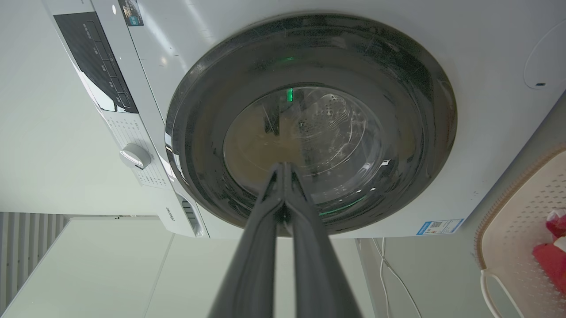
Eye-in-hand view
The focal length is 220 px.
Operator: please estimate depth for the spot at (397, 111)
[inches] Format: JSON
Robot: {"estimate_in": 13.5}
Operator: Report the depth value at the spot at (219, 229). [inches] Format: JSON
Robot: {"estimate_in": 23.4}
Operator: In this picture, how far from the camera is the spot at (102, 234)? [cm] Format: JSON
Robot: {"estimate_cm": 134.4}
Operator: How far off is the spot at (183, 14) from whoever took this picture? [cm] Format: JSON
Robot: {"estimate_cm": 28.1}
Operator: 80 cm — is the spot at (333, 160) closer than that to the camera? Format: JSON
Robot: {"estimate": true}
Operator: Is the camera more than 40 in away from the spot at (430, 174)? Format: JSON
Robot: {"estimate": false}
